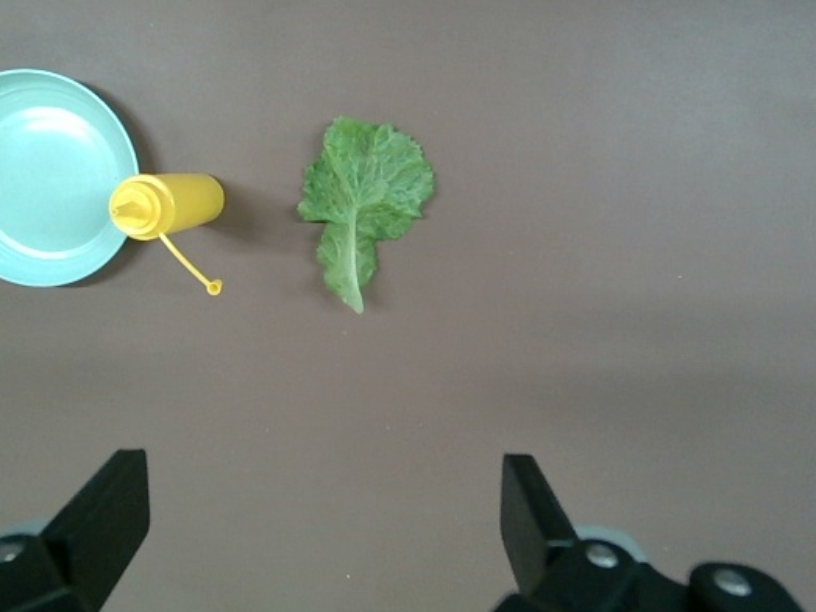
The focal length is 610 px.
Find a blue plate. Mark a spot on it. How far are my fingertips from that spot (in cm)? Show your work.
Where the fingertips would meet: at (331, 467), depth ≈ 16.4 cm
Blue plate: at (28, 158), depth ≈ 56.5 cm
Ahead = object depth - fingertip depth = 56.5 - 16.4 = 40.1 cm
Right of the fingertips ≈ -31.2 cm
Down from the fingertips ≈ -14.4 cm
Straight-line distance = √(ahead² + right² + down²) = √(40.1² + (-31.2)² + (-14.4)²) = 52.8 cm
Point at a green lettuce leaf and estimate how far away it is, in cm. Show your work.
Pixel: (368, 186)
Edges: (319, 260), (398, 134)
Span in the image = √((398 - 319)² + (260 - 134)²) = 149 px
Real span ≈ 13.8 cm
Distance = focal length · real span / span in the image = 610 · 13.8 / 149 = 56.5 cm
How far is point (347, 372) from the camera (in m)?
0.593
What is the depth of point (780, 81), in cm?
54.1
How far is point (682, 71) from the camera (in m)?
0.542
